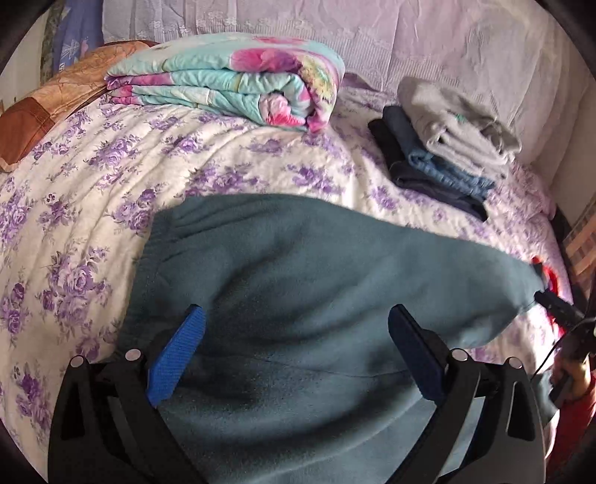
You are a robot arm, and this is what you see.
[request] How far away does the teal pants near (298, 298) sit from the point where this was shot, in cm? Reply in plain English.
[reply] Looking through the camera, the teal pants near (298, 298) is about 15 cm away.
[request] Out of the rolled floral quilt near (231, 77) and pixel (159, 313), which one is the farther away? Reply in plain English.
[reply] Depth comparison of the rolled floral quilt near (231, 77) and pixel (159, 313): the farther is the rolled floral quilt near (231, 77).
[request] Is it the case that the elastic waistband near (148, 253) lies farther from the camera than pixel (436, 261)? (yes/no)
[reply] no
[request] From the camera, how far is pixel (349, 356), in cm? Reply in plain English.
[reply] Pixel (349, 356) has a depth from the camera of 13 cm.
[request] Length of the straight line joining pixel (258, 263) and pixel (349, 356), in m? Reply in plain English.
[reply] Between pixel (258, 263) and pixel (349, 356), the distance is 0.09 m.
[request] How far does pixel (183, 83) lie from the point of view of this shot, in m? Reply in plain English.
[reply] The camera is separated from pixel (183, 83) by 0.26 m.
